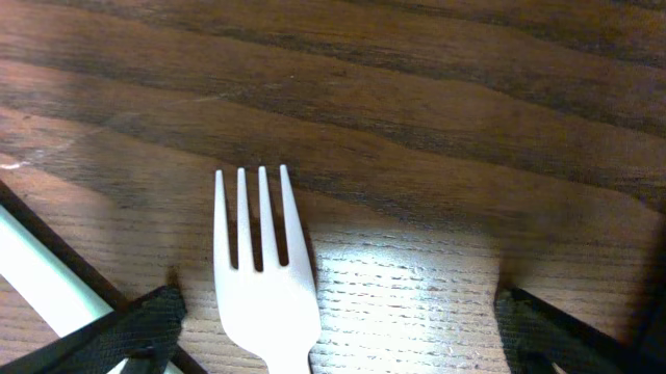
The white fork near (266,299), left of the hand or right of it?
Left.

